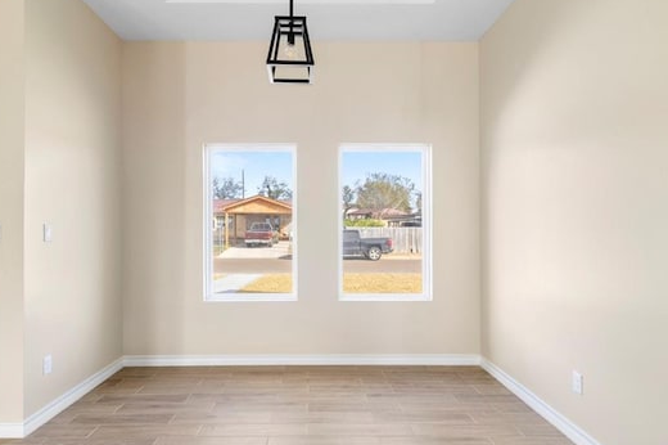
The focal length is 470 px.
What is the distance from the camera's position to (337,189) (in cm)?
450

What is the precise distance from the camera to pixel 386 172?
4657 millimetres

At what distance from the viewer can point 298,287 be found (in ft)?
14.7

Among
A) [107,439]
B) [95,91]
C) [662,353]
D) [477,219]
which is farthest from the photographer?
[477,219]

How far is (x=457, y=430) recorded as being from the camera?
119 inches

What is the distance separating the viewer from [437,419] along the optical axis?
3172 millimetres

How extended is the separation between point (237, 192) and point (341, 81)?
4.76 feet

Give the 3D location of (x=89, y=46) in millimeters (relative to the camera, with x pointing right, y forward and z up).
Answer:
(-1975, 3740, 1413)

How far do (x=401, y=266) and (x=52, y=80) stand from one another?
10.8 ft

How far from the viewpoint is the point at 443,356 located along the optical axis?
4.49 metres

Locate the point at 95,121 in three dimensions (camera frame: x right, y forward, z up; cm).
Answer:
(-199, 385, 84)

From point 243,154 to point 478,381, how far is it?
2.96m

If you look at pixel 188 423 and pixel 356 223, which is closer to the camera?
pixel 188 423

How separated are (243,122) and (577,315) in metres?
3.17

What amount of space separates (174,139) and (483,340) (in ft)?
11.4

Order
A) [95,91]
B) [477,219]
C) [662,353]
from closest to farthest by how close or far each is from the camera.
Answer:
[662,353] → [95,91] → [477,219]

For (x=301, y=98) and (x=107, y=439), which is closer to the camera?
(x=107, y=439)

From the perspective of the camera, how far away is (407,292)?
4.62m

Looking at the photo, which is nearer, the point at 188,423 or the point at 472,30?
the point at 188,423

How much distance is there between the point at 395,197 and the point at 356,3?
1.78m

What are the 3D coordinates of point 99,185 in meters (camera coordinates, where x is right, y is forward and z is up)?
(-1.99, 3.91, 0.31)

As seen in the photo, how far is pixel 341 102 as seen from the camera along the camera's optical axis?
14.8ft

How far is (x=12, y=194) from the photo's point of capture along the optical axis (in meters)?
2.84
